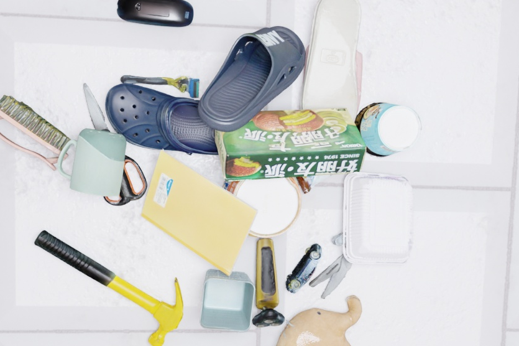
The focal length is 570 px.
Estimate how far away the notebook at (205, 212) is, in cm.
99.5
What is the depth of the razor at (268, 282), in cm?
106.6
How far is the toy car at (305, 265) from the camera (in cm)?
107.6
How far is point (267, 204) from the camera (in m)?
0.969
